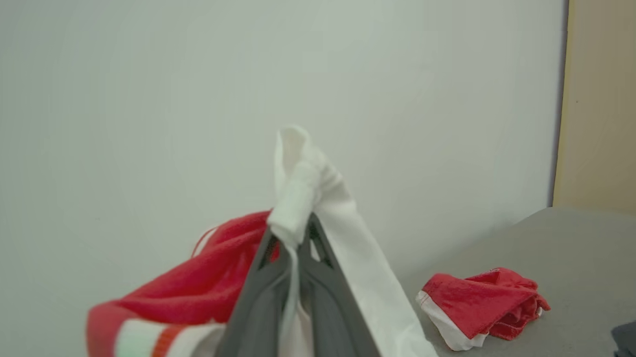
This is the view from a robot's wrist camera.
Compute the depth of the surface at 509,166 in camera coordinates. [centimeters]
Looks like 127.0 centimeters.

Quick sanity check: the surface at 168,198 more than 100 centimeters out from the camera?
Nope

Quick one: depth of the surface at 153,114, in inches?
About 19.7 inches from the camera.

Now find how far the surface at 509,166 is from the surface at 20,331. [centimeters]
Roughly 148.7 centimeters in a straight line.

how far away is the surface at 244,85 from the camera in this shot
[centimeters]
Depth: 59.4 centimeters.

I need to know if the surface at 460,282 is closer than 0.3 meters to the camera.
Nope

